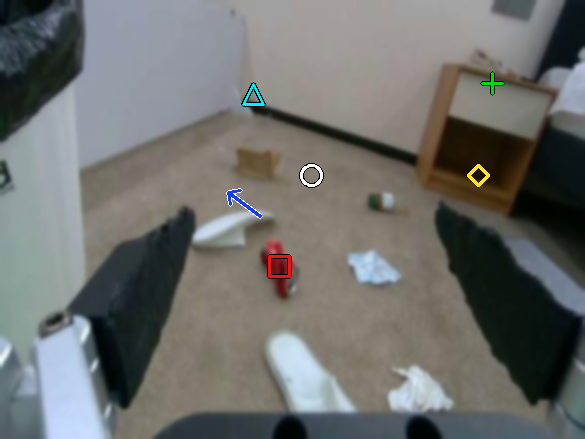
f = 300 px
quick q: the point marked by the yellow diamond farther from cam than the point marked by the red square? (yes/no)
yes
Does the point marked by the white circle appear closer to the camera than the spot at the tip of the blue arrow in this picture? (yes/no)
no
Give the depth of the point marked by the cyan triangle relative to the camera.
184.9 cm
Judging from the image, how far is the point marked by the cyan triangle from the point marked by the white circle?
80.6 cm
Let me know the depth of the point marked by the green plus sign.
126.1 cm
